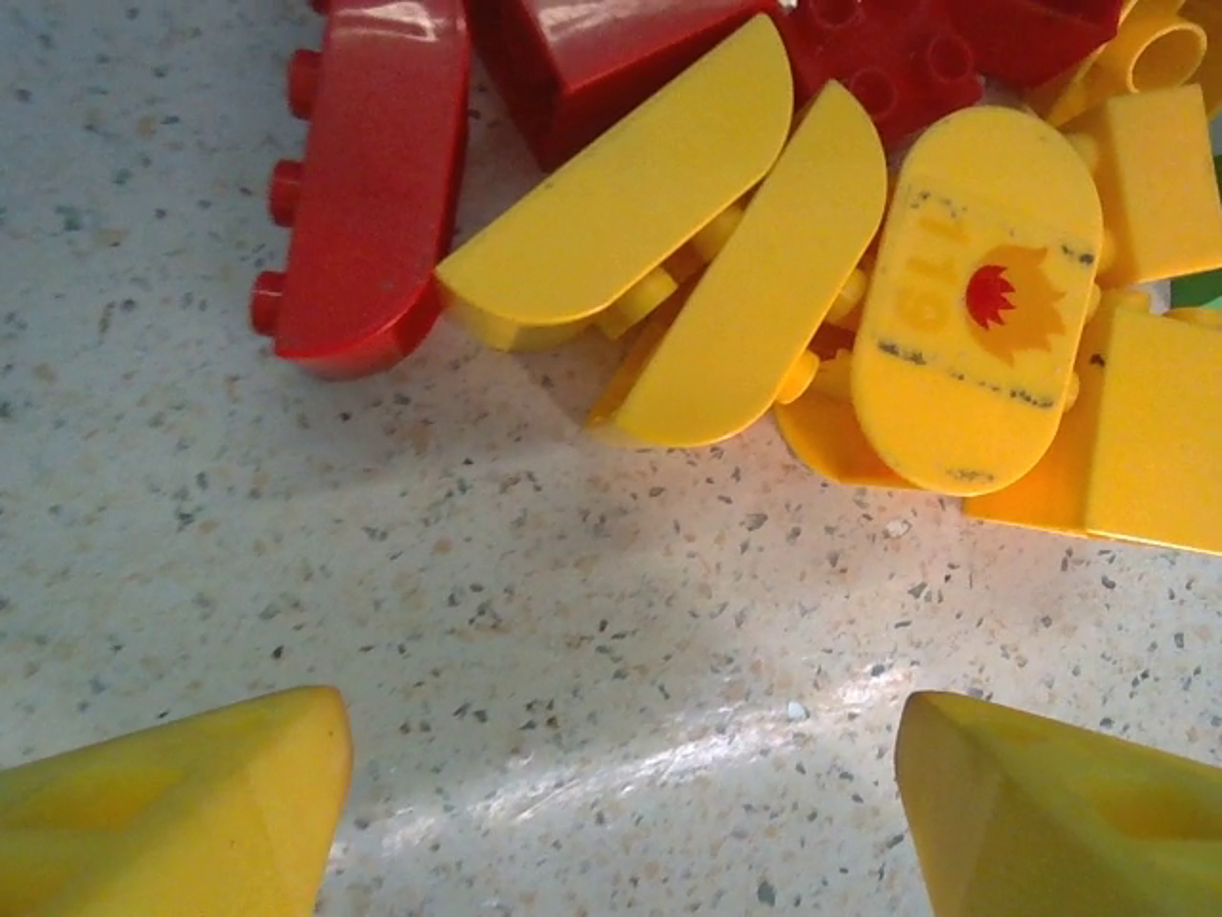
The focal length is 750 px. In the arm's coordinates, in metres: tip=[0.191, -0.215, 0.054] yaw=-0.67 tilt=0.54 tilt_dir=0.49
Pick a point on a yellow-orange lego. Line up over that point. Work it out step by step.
Yellow-orange lego: at (592, 249)
Spot straight below the gripper: (566, 648)
Gap right in the image ≈ -0.001 m
Gap up in the image ≈ 0.064 m
Image right, in the arm's axes = (cos(yaw), sin(yaw)) = (cos(-0.67), sin(-0.67)) = (0.784, -0.621)
Image up, in the arm's axes = (-sin(yaw), cos(yaw)) = (0.621, 0.784)
Move = gap right × image right + gap up × image up = -0.001 × (0.784, -0.621) + 0.064 × (0.621, 0.784) = (0.039, 0.051) m
Target = tip + move = (0.191, -0.215) + (0.039, 0.051) = (0.230, -0.164) m
Length of the move = √(0.039² + 0.051²) = 0.064 m
Lined up to begin with (within 0.02 m)? 0.064 ≥ 0.02, so no
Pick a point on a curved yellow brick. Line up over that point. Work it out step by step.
Curved yellow brick: at (982, 295)
Spot straight below the gripper: (566, 648)
Gap right in the image ≈ 0.062 m
Gap up in the image ≈ 0.060 m
Image right, in the arm's axes = (cos(yaw), sin(yaw)) = (cos(-0.67), sin(-0.67)) = (0.784, -0.621)
Image up, in the arm's axes = (-sin(yaw), cos(yaw)) = (0.621, 0.784)
Move = gap right × image right + gap up × image up = 0.062 × (0.784, -0.621) + 0.060 × (0.621, 0.784) = (0.086, 0.009) m
Target = tip + move = (0.191, -0.215) + (0.086, 0.009) = (0.277, -0.206) m
Length of the move = √(0.086² + 0.009²) = 0.086 m
Lined up to begin with (within 0.02 m)? 0.086 ≥ 0.02, so no
